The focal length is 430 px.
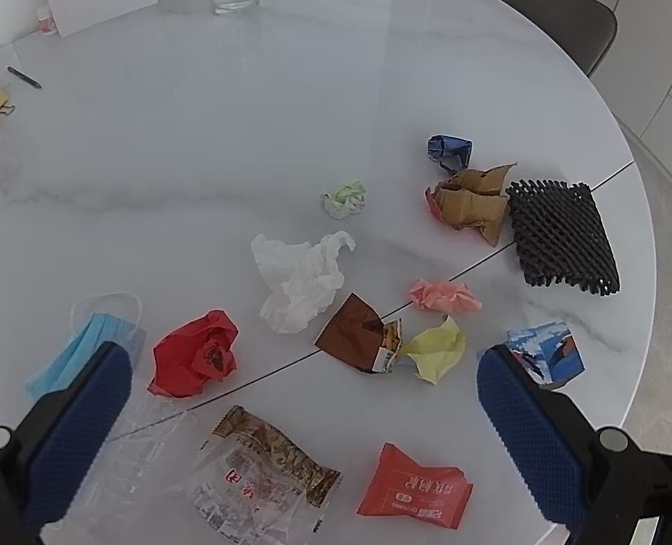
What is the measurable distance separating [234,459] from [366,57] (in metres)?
0.506

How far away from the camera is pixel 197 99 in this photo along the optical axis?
18.53 inches

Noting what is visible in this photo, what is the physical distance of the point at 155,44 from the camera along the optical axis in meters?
0.535

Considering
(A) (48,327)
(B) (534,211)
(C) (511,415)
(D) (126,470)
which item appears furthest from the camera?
(B) (534,211)

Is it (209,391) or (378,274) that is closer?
(209,391)

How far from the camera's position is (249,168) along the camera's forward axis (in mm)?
420

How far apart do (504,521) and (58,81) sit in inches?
29.92

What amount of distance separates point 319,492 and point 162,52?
0.585 meters

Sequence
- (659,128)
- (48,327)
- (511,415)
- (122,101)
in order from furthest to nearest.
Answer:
(659,128) → (122,101) → (48,327) → (511,415)

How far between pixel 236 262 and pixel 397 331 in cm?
15.1

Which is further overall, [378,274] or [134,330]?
[378,274]

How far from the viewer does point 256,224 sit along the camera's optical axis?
15.31 inches

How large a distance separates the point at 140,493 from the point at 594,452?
1.022ft

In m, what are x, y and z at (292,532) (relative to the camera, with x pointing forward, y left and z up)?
(0.250, 0.026, -0.177)

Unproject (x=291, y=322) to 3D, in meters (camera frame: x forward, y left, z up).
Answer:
(0.326, 0.034, -0.038)

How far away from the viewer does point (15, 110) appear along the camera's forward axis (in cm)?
46.3

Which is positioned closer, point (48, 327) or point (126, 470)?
point (126, 470)

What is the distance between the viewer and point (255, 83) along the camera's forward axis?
0.489m

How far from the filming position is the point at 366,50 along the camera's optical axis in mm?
536

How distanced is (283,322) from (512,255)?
225mm

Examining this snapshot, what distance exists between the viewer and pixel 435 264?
0.380 m

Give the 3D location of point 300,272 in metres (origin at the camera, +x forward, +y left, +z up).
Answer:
(0.340, 0.028, 0.000)

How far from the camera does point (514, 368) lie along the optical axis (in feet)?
0.325
